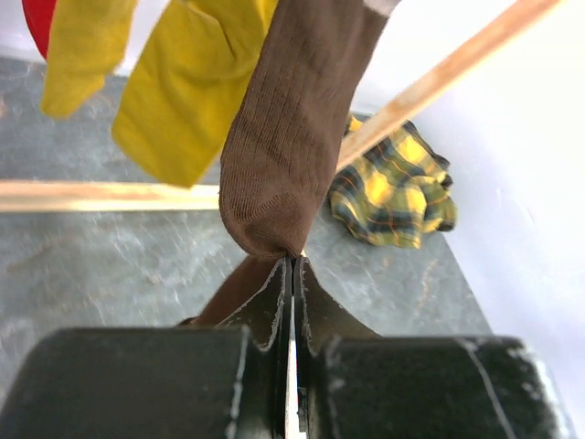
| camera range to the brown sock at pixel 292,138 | 15 centimeters |
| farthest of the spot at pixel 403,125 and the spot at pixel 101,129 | the spot at pixel 403,125 |
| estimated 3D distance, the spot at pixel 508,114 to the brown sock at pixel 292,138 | 77 centimeters |
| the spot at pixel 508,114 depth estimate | 75 centimeters |
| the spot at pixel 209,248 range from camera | 42 centimeters |
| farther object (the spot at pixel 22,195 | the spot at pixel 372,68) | the spot at pixel 372,68 |
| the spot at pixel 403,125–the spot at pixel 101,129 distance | 55 centimeters |
